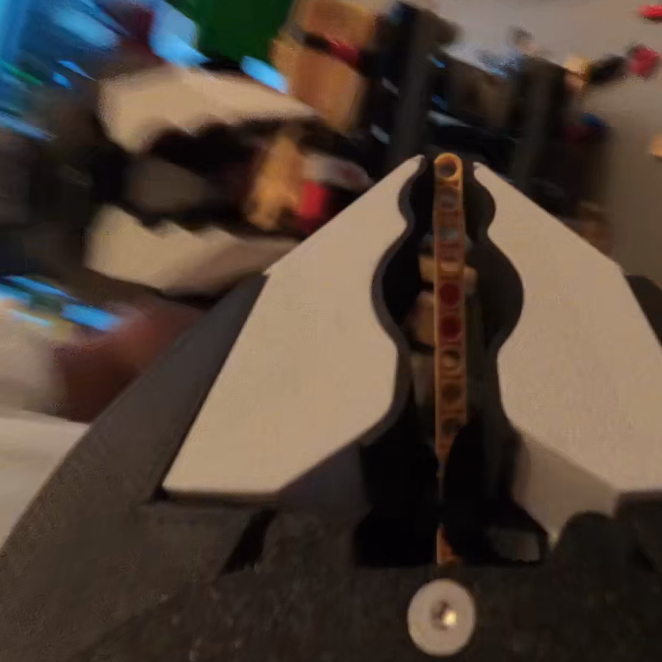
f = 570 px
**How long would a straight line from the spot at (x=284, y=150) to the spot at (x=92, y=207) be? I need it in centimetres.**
around 10.4 cm

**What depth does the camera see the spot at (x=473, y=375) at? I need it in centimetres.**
around 17.9 cm

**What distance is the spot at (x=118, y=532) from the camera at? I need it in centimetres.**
around 7.1 cm

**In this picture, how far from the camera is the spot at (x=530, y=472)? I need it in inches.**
around 2.8 in

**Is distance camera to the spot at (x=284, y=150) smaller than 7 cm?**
no

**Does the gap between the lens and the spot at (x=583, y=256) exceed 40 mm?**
yes

